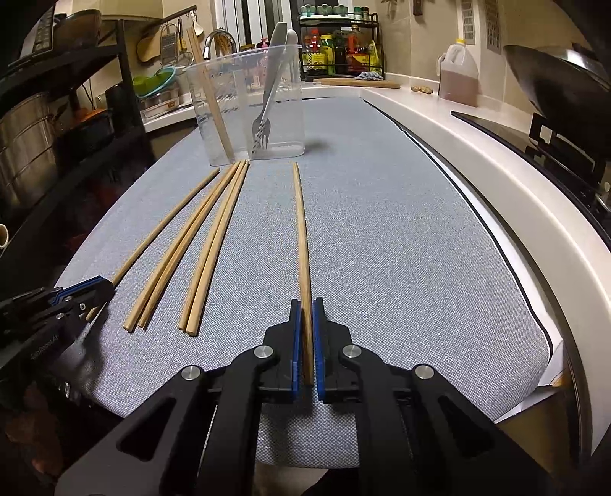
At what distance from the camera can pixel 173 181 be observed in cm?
28.7

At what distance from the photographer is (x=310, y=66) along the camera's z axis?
33.81 inches

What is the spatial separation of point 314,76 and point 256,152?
2.986 feet

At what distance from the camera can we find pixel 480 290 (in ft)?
0.410

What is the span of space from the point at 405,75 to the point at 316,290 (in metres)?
0.968

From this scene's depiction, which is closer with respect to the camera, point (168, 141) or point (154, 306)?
point (154, 306)

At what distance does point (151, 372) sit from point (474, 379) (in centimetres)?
18.2

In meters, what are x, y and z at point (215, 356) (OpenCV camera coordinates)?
(-0.049, 0.059, 0.113)

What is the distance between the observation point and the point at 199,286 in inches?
5.70

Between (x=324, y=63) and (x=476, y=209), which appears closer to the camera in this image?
(x=476, y=209)

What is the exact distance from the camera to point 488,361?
0.091 meters

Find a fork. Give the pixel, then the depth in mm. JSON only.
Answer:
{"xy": [264, 115], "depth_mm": 266}

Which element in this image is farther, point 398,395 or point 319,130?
point 319,130

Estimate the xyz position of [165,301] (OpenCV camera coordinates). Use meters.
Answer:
(-0.098, 0.037, 0.141)

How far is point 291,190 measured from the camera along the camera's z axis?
23.2 cm

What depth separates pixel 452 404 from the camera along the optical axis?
0.049 metres

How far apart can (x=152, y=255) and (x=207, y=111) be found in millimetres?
209

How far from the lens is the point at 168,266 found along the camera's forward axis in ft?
0.522
